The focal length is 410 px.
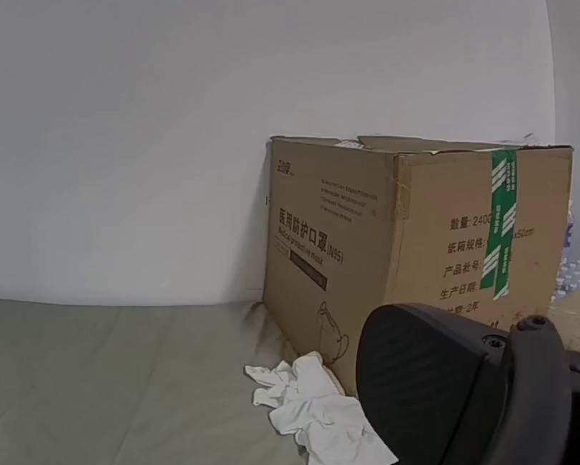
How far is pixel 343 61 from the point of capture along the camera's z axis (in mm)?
1199

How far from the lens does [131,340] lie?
94.1 cm

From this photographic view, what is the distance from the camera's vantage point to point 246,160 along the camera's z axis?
1.161 metres

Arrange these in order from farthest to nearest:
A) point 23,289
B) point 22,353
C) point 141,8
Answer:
1. point 23,289
2. point 141,8
3. point 22,353

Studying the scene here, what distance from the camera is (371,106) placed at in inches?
50.01

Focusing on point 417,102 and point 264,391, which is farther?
point 417,102

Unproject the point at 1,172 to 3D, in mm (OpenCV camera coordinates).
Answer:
(-777, -130, 912)

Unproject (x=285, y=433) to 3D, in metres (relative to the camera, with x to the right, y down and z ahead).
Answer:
(0.018, 0.359, 0.706)

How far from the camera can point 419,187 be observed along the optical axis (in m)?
0.650

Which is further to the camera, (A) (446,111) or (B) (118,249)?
(A) (446,111)

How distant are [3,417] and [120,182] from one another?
27.00 inches

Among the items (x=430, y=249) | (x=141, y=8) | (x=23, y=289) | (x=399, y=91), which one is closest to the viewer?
(x=430, y=249)

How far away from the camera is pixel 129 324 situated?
3.331ft

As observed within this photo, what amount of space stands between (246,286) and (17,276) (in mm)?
683

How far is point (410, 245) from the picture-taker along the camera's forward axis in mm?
671

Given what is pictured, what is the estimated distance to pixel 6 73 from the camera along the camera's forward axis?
0.843 m

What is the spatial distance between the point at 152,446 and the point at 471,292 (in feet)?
1.983

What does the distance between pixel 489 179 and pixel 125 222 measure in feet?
2.949

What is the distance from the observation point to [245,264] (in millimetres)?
1246

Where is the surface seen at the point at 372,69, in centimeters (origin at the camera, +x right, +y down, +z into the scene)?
(28.6, -48.9, 124.3)

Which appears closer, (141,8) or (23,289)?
(141,8)

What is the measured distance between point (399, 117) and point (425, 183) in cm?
74.1

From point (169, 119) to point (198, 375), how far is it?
0.663 meters
